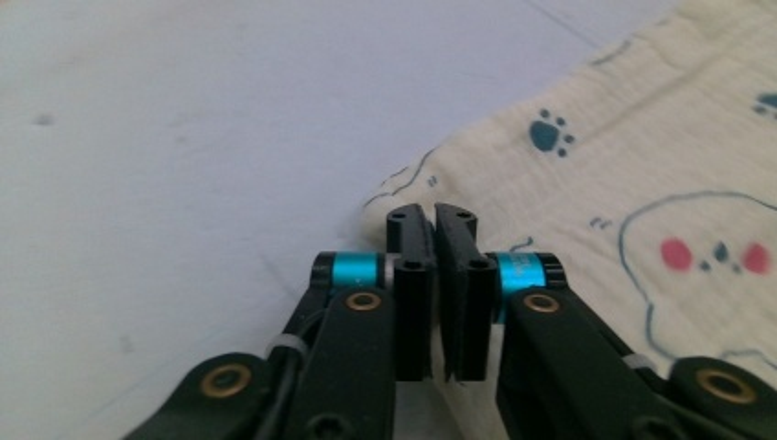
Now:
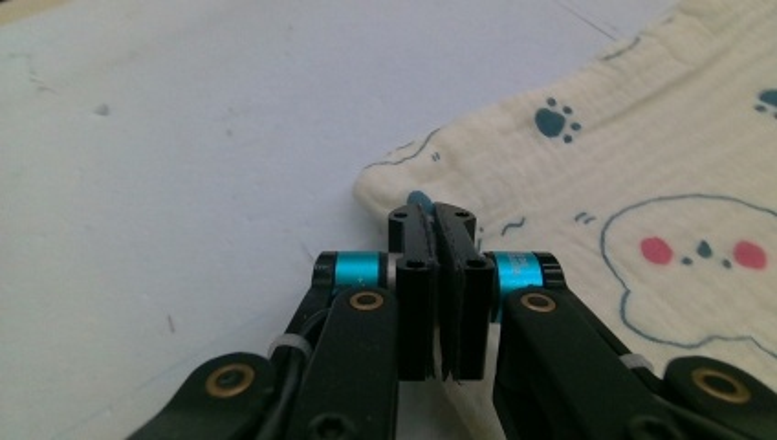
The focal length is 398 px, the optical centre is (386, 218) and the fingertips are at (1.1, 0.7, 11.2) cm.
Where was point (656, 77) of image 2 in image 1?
[647, 83]
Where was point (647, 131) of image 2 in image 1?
[641, 138]
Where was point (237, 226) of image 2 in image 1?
[194, 237]
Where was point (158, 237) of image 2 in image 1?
[110, 252]
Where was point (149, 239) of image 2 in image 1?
[100, 255]
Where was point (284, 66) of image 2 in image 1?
[239, 69]
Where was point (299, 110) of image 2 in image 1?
[258, 115]
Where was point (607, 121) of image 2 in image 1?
[600, 132]
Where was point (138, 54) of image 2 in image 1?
[78, 58]
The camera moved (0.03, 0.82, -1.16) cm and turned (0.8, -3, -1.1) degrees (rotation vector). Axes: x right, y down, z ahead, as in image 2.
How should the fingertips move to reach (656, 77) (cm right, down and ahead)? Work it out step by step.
Same point in image 1: (647, 83)
Lens distortion: small
Without the rotation = (647, 83) rotated by (-0.8, 3, 1.1) degrees = (679, 90)
Parallax in x = 679 - 656 = 23 px
Pixels from centre = 679 - 386 = 293 px
Depth = (focal length * move right - pixels from centre * move ahead) / parallax = (398 * 0.03 - 293 * (-1.16)) / 23 = (11.94 - (-339.88)) / 23 = 351.82 / 23 = 15.3 cm
Right of the camera = (x - centre x) * depth / focal length = (656 - 386) * 15.3 / 398 = 10.4 cm
Down from the camera = (y - centre y) * depth / focal length = (77 - 218) * 15.3 / 398 = -5.4 cm
Offset = (right, down, depth) - fingertips = (10.4, -5.4, 15.3) - (1.1, 0.7, 11.2) = (9.3, -6.1, 4.1) cm
Is that point where the fingertips would close? no
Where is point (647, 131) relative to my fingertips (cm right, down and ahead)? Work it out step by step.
Same point in image 1: (641, 138)
Lens distortion: small
Without the rotation = (641, 138) rotated by (-0.8, 3, 1.1) degrees = (672, 146)
Parallax in x = 672 - 647 = 25 px
Pixels from centre = 672 - 386 = 286 px
Depth = (focal length * move right - pixels from centre * move ahead) / parallax = (398 * 0.03 - 286 * (-1.16)) / 25 = (11.94 - (-331.76)) / 25 = 343.7 / 25 = 13.7 cm
Right of the camera = (x - centre x) * depth / focal length = (647 - 386) * 13.7 / 398 = 9.0 cm
Down from the camera = (y - centre y) * depth / focal length = (131 - 218) * 13.7 / 398 = -3.0 cm
Offset = (right, down, depth) - fingertips = (9.0, -3.0, 13.7) - (1.1, 0.7, 11.2) = (7.9, -3.7, 2.5) cm
Is that point where the fingertips would close? no
